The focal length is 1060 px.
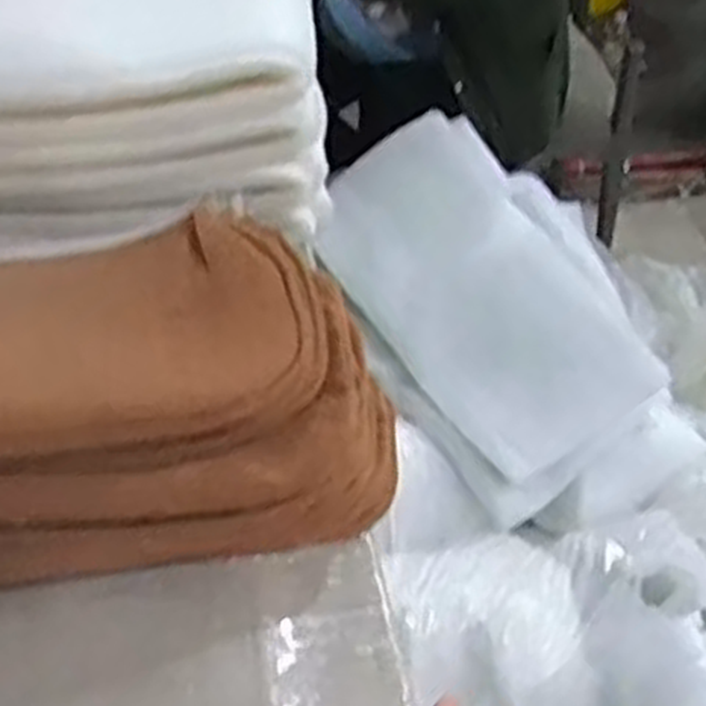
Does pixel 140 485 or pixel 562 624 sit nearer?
pixel 140 485

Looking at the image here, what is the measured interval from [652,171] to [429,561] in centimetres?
153.8

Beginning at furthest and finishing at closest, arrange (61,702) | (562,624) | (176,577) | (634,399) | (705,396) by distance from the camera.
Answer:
1. (705,396)
2. (634,399)
3. (562,624)
4. (176,577)
5. (61,702)

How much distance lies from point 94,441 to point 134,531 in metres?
0.082

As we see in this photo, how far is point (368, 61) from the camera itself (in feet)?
5.727

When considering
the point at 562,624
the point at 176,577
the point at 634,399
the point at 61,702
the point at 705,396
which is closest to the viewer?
the point at 61,702

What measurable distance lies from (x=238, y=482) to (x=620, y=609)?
2.053 feet

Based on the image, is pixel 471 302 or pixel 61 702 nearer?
pixel 61 702

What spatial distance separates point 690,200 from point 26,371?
77.68 inches

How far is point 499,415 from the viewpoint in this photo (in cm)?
134.0

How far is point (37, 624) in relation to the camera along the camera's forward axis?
2.467 ft

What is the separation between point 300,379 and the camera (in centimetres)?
77.4

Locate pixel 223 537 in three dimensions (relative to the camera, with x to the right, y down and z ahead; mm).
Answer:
(-94, 135, 775)

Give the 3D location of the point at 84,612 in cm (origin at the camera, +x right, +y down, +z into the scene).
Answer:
(-19.1, 18.6, 75.8)

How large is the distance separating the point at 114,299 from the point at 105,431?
0.146m

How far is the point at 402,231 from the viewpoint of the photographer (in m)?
1.471

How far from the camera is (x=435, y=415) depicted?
53.42 inches

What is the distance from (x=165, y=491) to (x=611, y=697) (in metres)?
0.668

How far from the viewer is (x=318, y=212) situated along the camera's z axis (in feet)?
3.406

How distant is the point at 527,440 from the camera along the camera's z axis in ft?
4.459

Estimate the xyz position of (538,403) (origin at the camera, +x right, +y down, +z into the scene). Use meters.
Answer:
(0.240, 0.066, 1.353)

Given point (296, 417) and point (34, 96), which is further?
point (34, 96)

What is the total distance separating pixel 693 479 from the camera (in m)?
1.420
